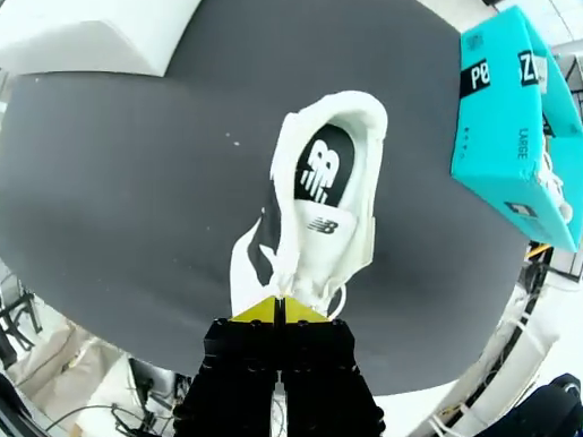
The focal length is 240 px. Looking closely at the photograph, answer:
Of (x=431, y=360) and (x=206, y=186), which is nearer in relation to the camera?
(x=206, y=186)

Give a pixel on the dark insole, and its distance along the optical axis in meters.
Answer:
[323, 166], 0.223 meters

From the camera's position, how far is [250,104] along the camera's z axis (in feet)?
0.791

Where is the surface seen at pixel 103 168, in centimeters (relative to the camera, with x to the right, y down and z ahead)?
(-23.2, -6.1, 22.6)

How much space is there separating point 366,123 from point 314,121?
41 millimetres

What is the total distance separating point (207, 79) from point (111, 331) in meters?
0.381

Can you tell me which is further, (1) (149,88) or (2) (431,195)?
(2) (431,195)

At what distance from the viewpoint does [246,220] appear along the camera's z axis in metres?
0.263

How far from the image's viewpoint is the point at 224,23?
0.215 metres

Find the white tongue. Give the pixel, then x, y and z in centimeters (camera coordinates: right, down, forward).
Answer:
(310, 237), at (1.5, 1.5, 18.6)

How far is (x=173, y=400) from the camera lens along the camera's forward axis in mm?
797

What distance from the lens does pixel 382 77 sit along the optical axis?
0.256 metres

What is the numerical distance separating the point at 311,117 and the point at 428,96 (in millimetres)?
227

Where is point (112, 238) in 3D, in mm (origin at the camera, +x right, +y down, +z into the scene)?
(-226, 27, 242)

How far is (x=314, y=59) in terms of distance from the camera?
241 millimetres

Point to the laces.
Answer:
[286,280]

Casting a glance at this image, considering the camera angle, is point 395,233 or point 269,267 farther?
point 395,233

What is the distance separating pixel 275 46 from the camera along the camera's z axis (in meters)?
0.232

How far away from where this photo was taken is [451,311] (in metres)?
0.341

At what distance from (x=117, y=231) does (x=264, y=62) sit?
272mm
